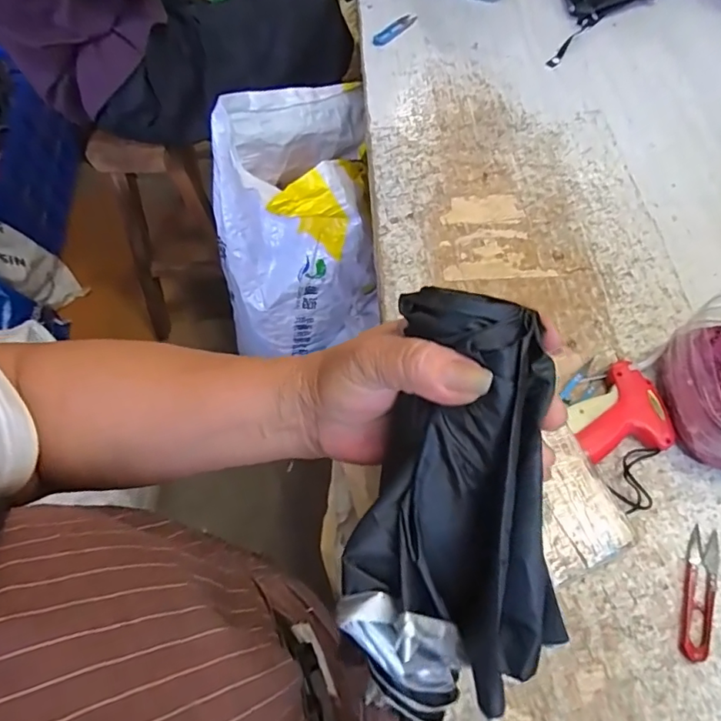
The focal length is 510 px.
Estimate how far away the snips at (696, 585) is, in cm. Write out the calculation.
Opposite edges: (698, 525), (686, 659)
Actual span ≈ 12.0 cm
Span in the image = sqrt((698 - 686)^2 + (659 - 525)^2) = 135 px
Distance from the camera = focal length * actual span / span in the image = 510 * 12.0 / 135 = 45.3 cm
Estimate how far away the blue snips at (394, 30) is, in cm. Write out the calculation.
Opposite edges: (373, 44), (415, 15)
Actual span ≈ 9.2 cm
Span in the image = sqrt((415 - 373)^2 + (44 - 15)^2) = 51 px
Distance from the camera = focal length * actual span / span in the image = 510 * 9.2 / 51 = 92.0 cm
